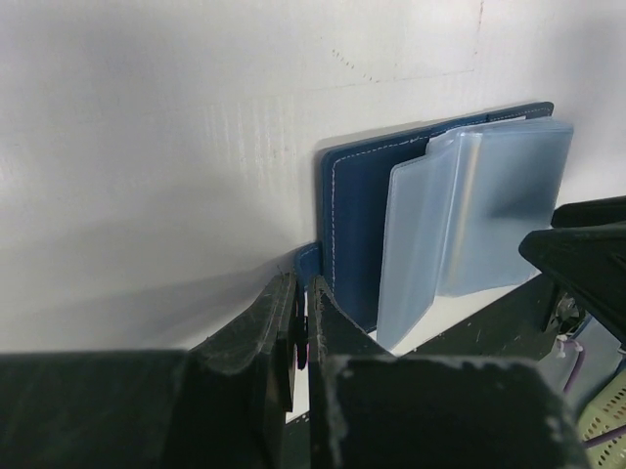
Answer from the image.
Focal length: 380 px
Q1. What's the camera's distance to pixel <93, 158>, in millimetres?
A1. Depth: 106 mm.

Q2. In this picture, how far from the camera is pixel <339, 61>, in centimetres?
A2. 13.6 cm or so.

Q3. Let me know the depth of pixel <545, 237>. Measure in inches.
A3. 6.7 in from the camera.

